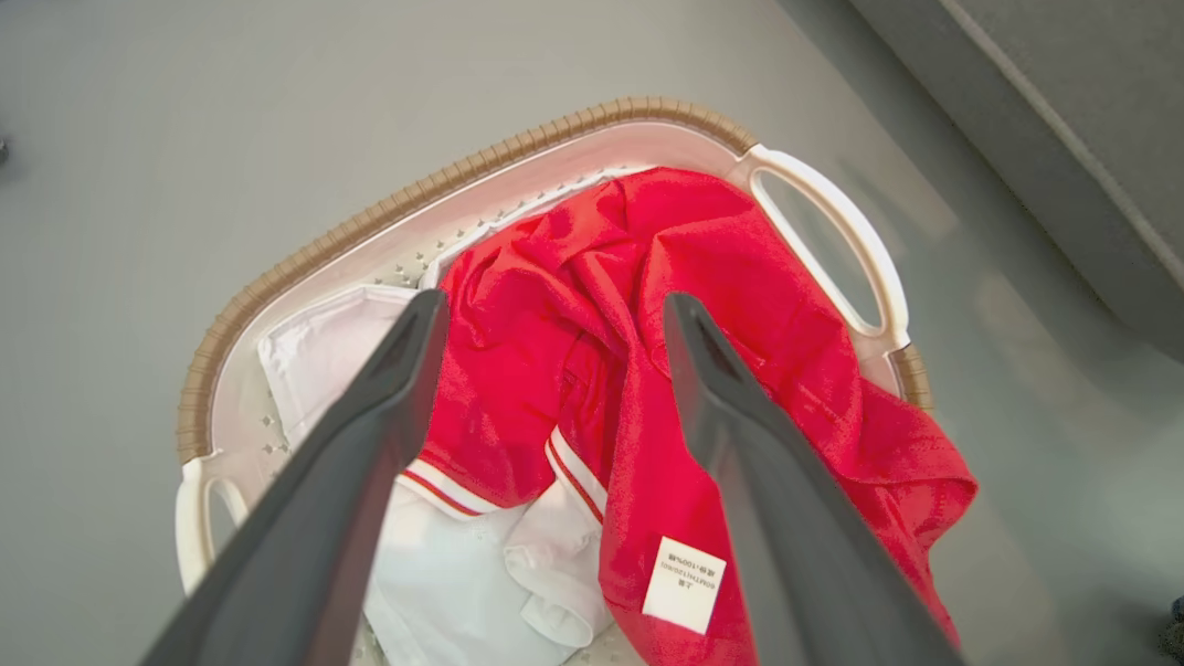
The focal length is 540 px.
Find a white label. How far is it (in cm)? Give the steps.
Pixel: (683, 583)
Edges: (672, 623), (694, 549)
Span in pixels = sqrt((694 - 672)**2 + (623 - 549)**2) = 77 px
Physical span ~ 3.1 cm
Distance from the camera = focal length * physical span / span in pixels = 540 * 3.1 / 77 = 21.7 cm
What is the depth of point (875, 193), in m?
0.437
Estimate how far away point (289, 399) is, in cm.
26.5
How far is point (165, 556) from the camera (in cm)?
33.7
